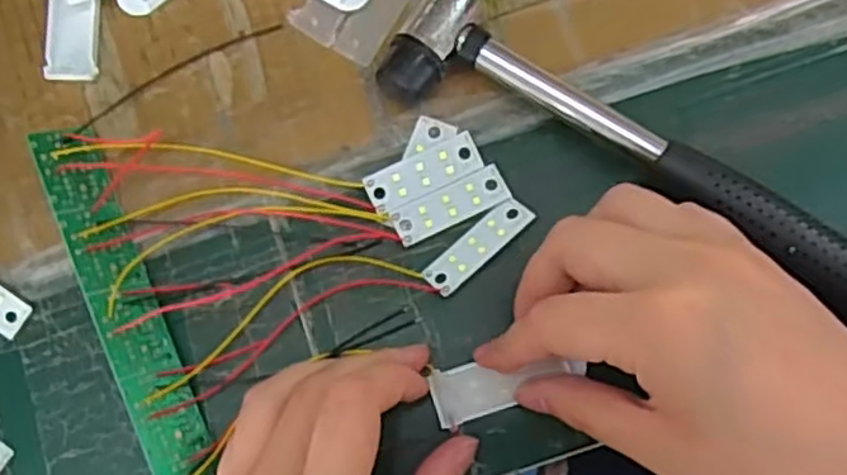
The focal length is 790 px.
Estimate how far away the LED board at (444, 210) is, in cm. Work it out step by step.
Edges: (396, 231), (503, 179)
Actual size ≈ 4.6 cm
Apparent size = √((503 - 396)² + (231 - 179)²) = 119 px
Distance from the camera = focal length × actual size / apparent size = 790 × 4.6 / 119 = 30.5 cm
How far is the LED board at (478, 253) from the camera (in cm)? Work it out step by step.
Edges: (433, 287), (524, 205)
Actual size ≈ 4.7 cm
Apparent size = √((524 - 433)² + (287 - 205)²) = 122 px
Distance from the camera = focal length × actual size / apparent size = 790 × 4.7 / 122 = 30.4 cm
